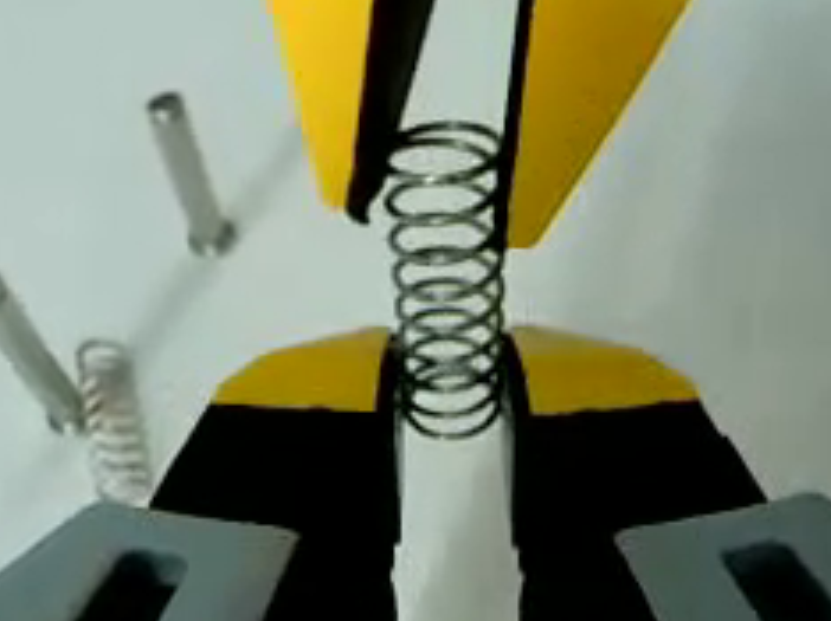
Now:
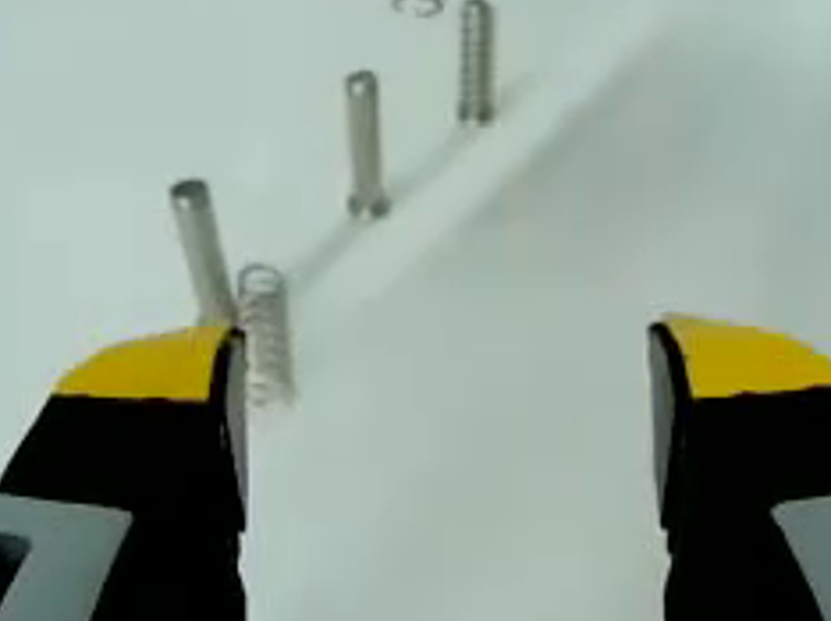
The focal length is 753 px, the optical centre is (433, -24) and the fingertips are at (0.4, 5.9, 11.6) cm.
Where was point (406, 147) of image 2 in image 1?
[246, 156]
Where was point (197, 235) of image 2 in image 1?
[7, 332]
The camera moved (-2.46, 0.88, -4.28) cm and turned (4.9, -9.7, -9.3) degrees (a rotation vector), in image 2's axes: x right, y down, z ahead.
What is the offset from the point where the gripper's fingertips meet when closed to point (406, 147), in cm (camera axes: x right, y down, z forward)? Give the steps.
Same point in image 1: (246, 156)
Lens distortion: too large to triangulate
Estimated depth: about 32.3 cm
Right of the camera: about -1.2 cm
Down from the camera: about 7.5 cm
Offset = (right, down, depth) - fingertips = (-1.2, 7.5, 32.3) - (0.4, 5.9, 11.6) = (-1.6, 1.6, 20.7) cm
If I closed now, would that point be between the fingertips? no
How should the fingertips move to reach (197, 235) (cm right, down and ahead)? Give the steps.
Same point in image 1: (7, 332)
Lens distortion: too large to triangulate
Estimated depth: about 19.7 cm
Right of the camera: about -6.7 cm
Down from the camera: about 7.4 cm
Offset = (right, down, depth) - fingertips = (-6.7, 7.4, 19.7) - (0.4, 5.9, 11.6) = (-7.1, 1.5, 8.1) cm
If I closed now, would that point be between the fingertips? no
